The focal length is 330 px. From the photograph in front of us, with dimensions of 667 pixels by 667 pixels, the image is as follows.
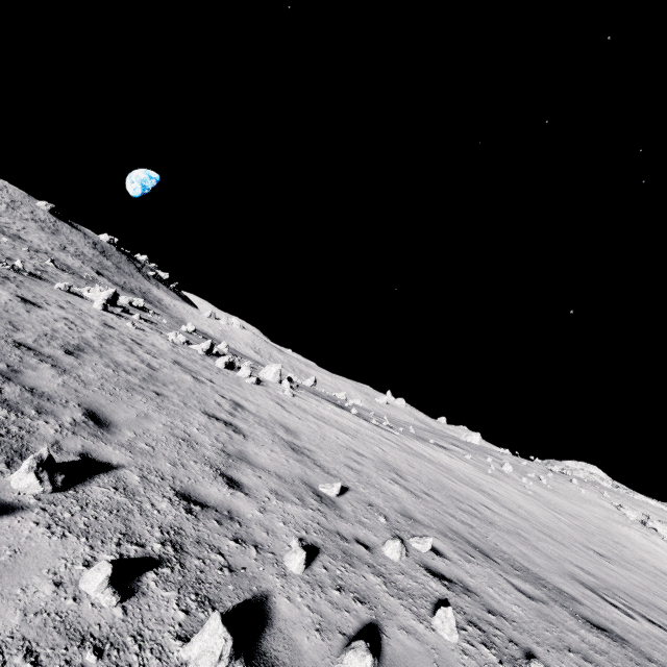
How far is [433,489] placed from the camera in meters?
11.4

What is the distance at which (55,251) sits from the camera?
5191cm

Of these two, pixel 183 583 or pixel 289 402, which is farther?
pixel 289 402

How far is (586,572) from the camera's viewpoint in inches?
401

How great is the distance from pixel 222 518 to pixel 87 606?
76.0 inches

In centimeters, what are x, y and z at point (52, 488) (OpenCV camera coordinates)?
(-277, 153, 329)

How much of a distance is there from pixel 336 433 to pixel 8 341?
1004 cm

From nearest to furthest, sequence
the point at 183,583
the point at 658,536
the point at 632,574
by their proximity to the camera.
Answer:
the point at 183,583
the point at 632,574
the point at 658,536

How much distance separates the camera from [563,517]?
16.9 m

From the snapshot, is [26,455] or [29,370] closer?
[26,455]

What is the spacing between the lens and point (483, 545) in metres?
8.16

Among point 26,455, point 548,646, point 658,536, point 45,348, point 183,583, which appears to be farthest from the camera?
point 658,536

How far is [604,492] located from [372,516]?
96.2 ft

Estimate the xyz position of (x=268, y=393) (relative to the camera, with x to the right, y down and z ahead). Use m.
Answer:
(-3.01, 2.77, 15.39)

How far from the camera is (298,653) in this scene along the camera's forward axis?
9.24 feet

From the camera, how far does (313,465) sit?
812 cm

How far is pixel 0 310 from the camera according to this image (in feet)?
29.7

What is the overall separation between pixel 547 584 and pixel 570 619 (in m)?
1.52

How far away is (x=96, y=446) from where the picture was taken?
4527 mm

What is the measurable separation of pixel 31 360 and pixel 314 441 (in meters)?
7.22

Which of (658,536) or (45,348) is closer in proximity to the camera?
(45,348)

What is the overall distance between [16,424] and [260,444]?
4.54 metres

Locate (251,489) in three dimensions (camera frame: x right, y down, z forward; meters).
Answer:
(-1.33, 2.53, 5.41)
